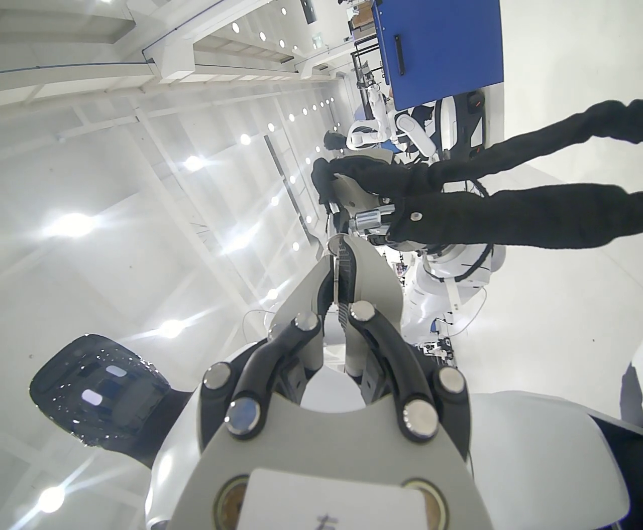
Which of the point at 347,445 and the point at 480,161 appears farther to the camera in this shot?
the point at 480,161

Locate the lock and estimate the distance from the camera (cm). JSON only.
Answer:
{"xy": [368, 221], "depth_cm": 19.4}

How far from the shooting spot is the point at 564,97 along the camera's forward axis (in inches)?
13.07

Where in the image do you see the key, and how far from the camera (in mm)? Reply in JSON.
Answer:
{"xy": [336, 268], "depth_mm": 120}

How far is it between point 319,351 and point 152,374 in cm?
55.6

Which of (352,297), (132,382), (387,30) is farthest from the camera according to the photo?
(387,30)

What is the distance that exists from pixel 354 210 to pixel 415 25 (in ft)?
3.26

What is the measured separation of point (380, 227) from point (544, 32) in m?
0.47

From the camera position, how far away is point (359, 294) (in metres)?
0.10

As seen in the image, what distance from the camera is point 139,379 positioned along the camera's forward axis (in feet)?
1.45

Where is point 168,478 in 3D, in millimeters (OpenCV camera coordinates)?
(-209, 304, 298)

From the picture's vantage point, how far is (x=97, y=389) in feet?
1.33

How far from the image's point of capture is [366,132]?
214.7 cm

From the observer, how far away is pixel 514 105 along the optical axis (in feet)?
1.54

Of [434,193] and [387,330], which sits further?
[434,193]

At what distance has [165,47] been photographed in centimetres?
332.2

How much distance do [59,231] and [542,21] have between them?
4110 mm

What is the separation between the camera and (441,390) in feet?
0.22

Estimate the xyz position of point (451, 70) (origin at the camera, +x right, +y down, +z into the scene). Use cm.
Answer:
(46.5, -66.1, 85.0)
